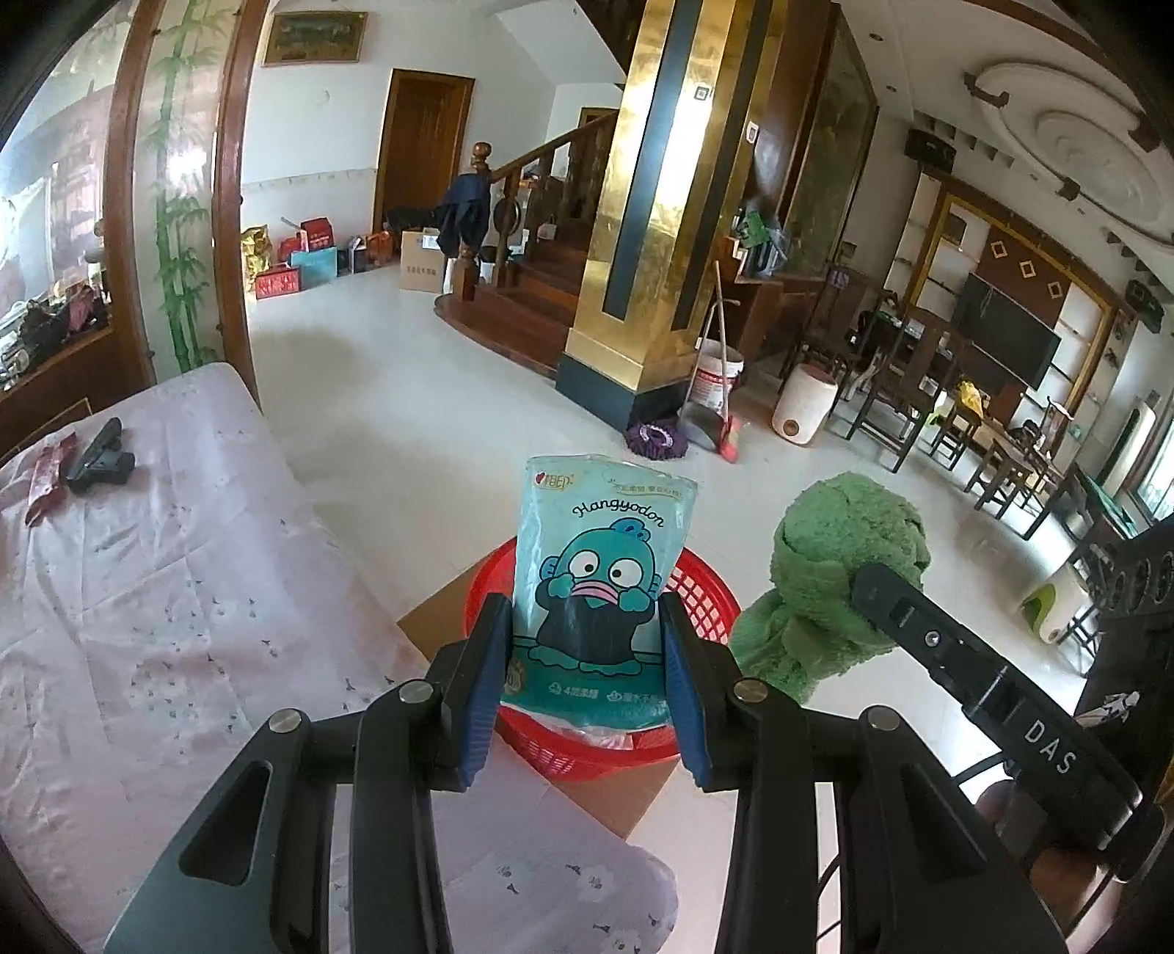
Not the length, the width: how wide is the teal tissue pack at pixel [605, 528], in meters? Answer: 0.033 meters
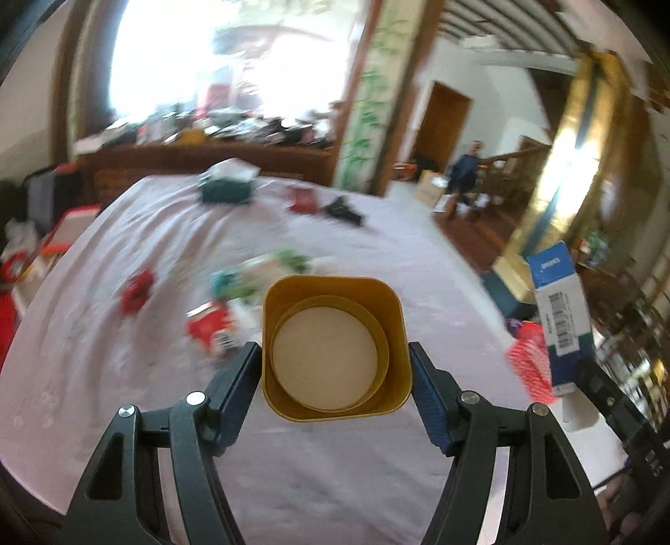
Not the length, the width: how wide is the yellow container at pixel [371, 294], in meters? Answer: 0.066 meters
